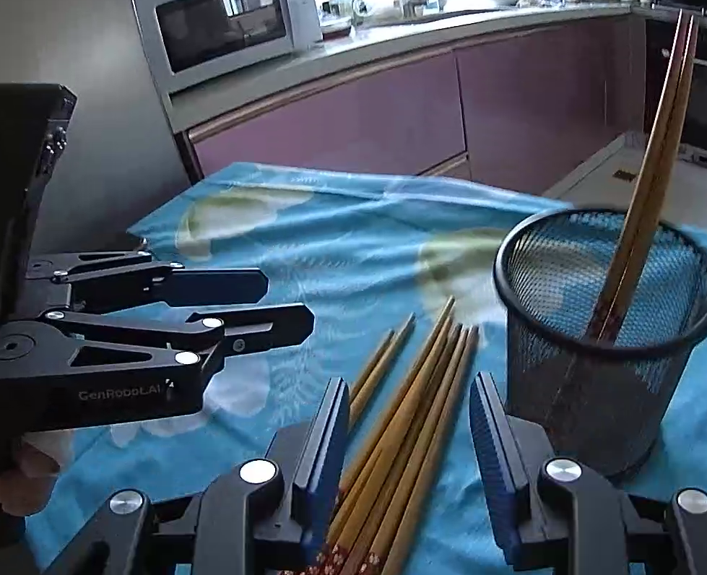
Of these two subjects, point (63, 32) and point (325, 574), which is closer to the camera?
point (325, 574)

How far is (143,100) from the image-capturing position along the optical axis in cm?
57.8

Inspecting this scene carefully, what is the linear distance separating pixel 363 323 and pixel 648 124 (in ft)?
7.61

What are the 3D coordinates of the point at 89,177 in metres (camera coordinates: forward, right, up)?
(0.569, -0.402, 0.161)

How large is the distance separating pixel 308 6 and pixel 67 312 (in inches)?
40.92

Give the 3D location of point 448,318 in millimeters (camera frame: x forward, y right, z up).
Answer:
(273, 59, -20)

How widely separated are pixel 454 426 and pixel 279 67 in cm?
81.8

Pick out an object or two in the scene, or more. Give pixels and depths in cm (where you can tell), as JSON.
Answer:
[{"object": "loose chopsticks", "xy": [398, 431], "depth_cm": 21.7}, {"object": "mesh cup", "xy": [591, 401]}]

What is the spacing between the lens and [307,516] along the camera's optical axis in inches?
2.93

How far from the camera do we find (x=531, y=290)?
0.18 m

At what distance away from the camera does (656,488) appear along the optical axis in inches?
5.96

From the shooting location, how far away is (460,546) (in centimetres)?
16.3

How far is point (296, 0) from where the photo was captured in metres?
0.86

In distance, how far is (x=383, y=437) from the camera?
0.22 meters

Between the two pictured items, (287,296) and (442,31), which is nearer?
(287,296)

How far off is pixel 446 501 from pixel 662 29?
7.609 feet

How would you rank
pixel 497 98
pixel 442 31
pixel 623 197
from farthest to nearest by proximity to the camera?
1. pixel 623 197
2. pixel 497 98
3. pixel 442 31

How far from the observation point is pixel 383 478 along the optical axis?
0.20m
